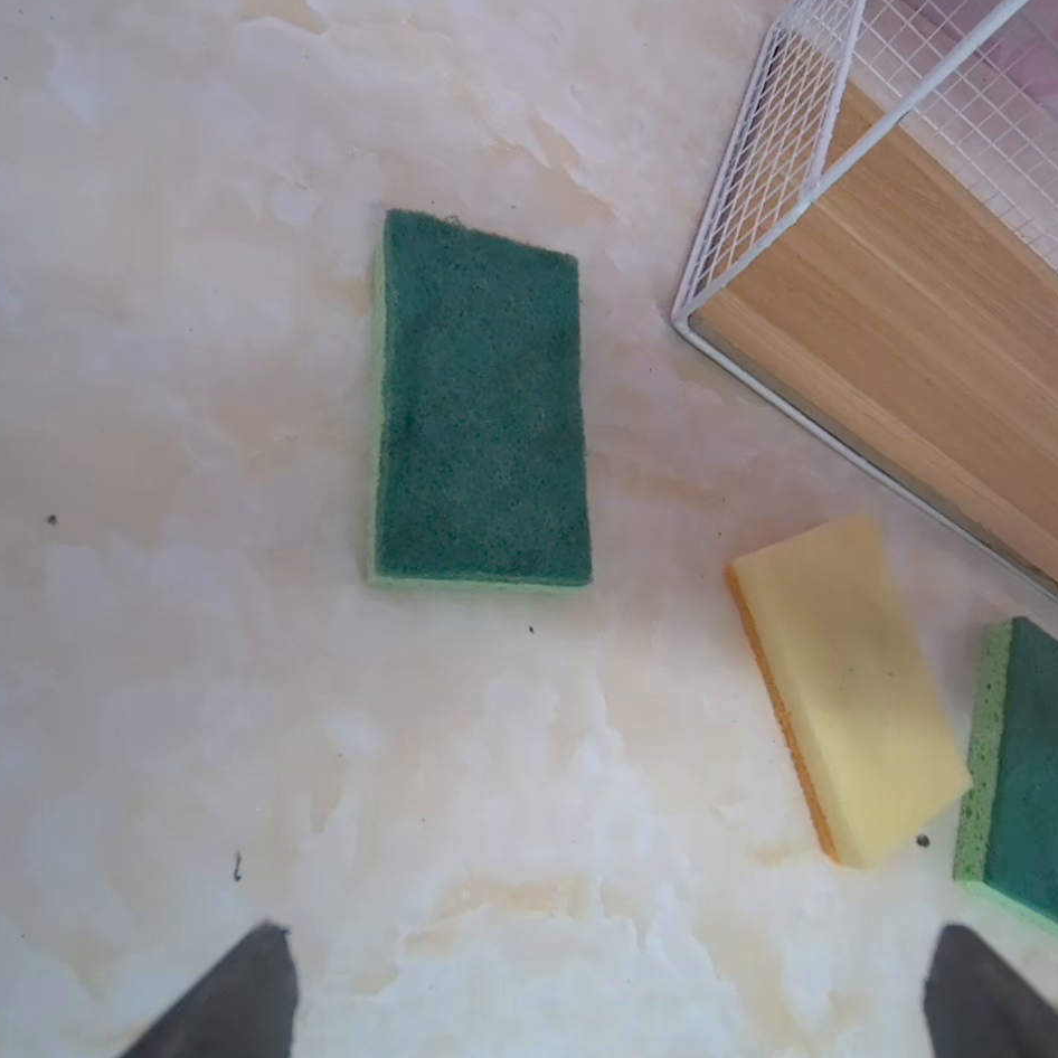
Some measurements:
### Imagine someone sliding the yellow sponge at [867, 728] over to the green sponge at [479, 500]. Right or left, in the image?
Left

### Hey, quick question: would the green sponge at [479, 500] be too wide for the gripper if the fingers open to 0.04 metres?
Yes

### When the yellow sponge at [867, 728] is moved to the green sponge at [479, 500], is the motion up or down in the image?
Up

